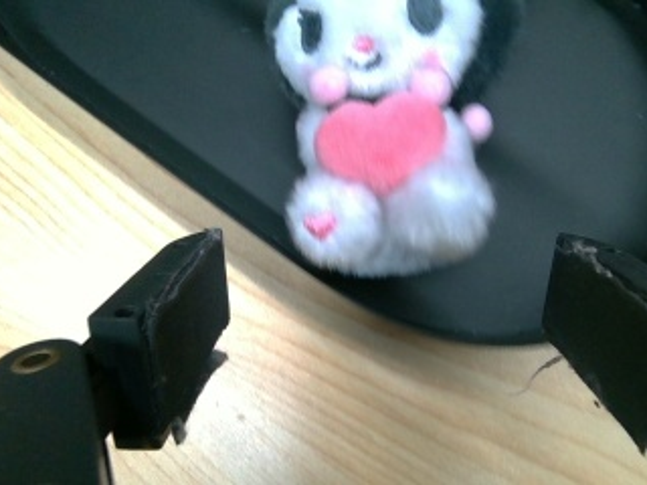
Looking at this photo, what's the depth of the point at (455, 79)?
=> 10.8 cm
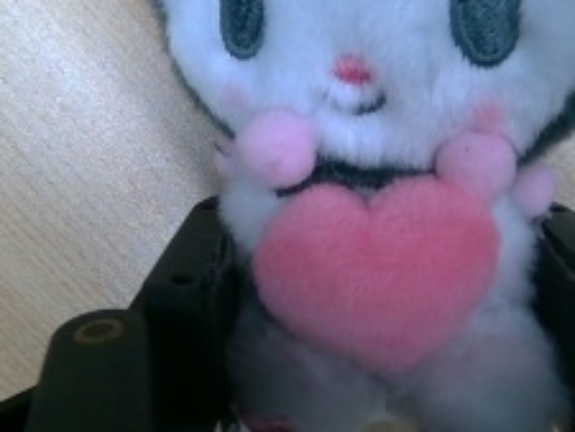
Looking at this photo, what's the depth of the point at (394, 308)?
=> 6.0 cm
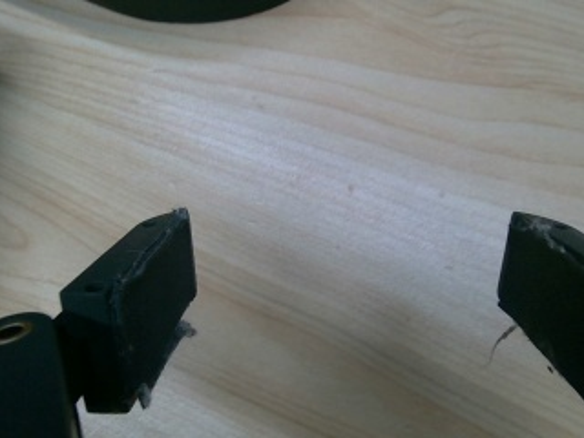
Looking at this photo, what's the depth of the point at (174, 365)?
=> 12.2 cm
